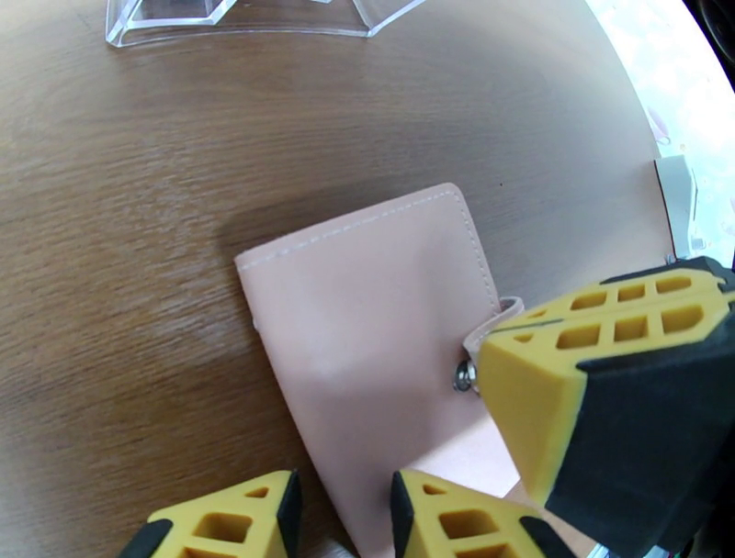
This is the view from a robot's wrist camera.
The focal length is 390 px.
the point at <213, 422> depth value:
8.4 cm.
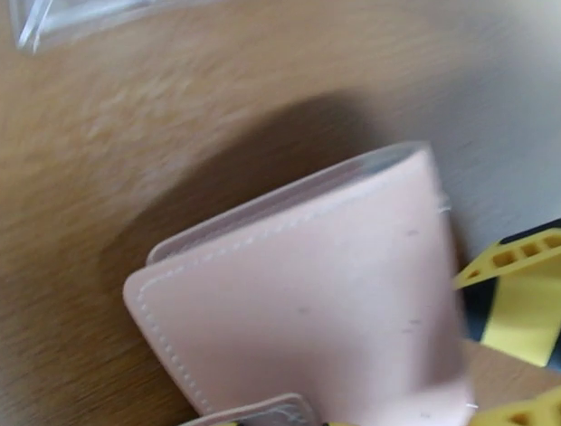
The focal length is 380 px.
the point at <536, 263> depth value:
10.9 cm.
